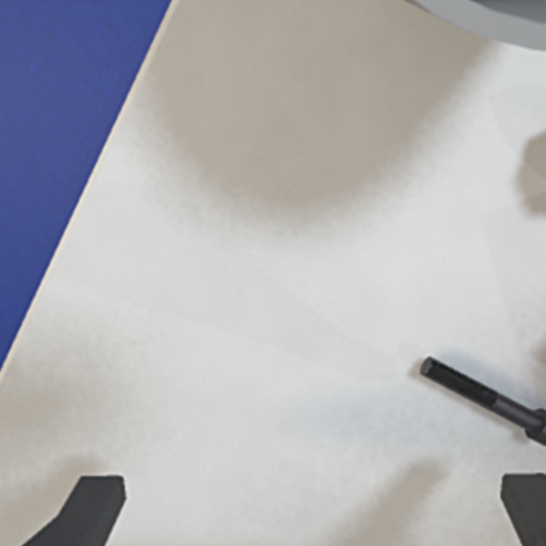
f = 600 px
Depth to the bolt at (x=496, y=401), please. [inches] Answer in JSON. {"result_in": 6.3}
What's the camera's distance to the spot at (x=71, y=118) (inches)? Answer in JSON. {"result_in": 40.7}
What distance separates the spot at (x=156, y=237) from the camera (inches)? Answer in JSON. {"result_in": 6.3}
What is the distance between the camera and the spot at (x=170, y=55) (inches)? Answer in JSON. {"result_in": 5.8}
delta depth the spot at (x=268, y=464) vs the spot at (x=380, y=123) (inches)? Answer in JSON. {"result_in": 1.3}
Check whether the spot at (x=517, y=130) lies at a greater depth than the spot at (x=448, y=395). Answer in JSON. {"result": false}
